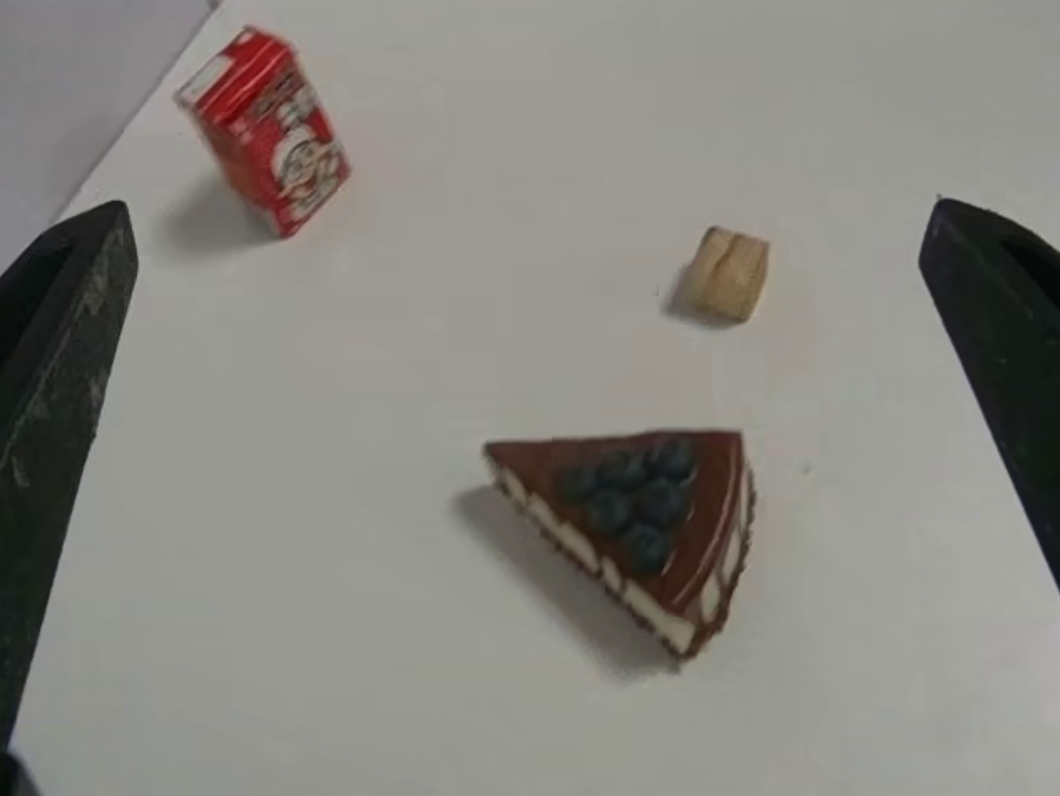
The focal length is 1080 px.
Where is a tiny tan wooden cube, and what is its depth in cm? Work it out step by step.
Pixel: (723, 283)
Edge pixels: (713, 317), (737, 234)
Size in pixels = √((737 - 713)² + (317 - 234)²) = 86 px
Real size ≈ 3.4 cm
Depth = focal length · real size / size in pixels = 1080 · 3.4 / 86 = 42.7 cm
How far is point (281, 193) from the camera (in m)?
0.49
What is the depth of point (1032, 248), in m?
0.11
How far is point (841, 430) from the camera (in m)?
0.40
